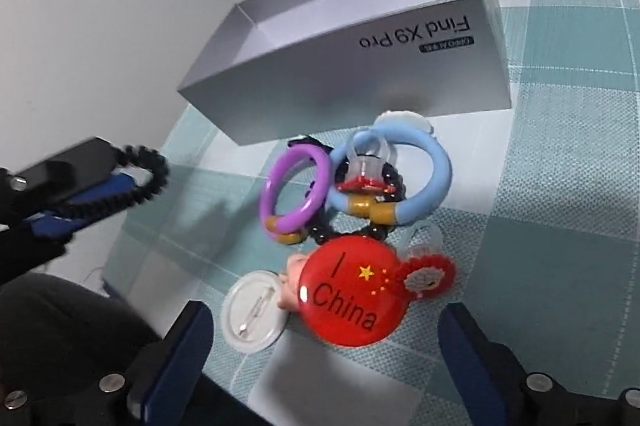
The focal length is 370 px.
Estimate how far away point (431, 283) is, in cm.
12.4
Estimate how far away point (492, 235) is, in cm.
13.0
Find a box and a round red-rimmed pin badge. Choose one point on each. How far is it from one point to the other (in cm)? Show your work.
Box: pixel (395, 22), depth: about 12.9 cm
Round red-rimmed pin badge: pixel (352, 301), depth: about 13.1 cm
Difference in the image plane: about 10.8 cm
Depth difference = 13.1 - 12.9 = 0.2 cm
Distance = sqrt(difference in the image plane^2 + depth difference^2) = sqrt(10.8^2 + 0.2^2) = 10.8 cm
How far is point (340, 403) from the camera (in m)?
0.128
